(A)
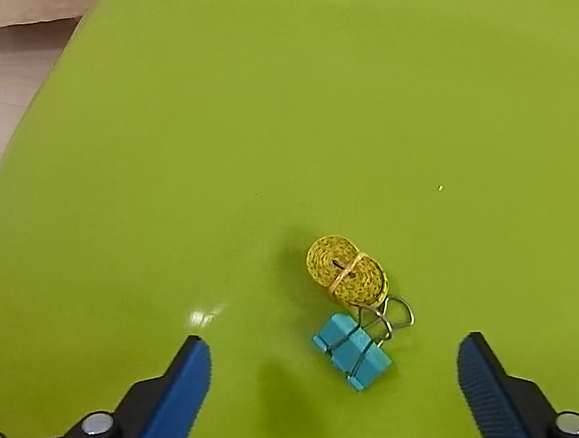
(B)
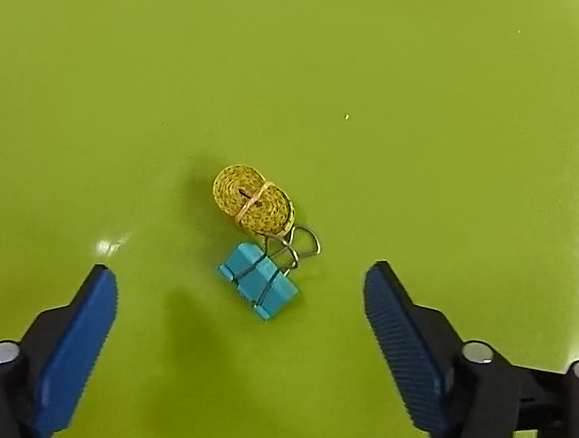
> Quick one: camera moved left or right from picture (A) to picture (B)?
right
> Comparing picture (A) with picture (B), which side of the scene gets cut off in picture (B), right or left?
left
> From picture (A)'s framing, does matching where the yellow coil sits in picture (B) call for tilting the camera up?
no
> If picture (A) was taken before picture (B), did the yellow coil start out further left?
no
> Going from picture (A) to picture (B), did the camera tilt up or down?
down
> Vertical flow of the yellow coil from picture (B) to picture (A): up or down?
down
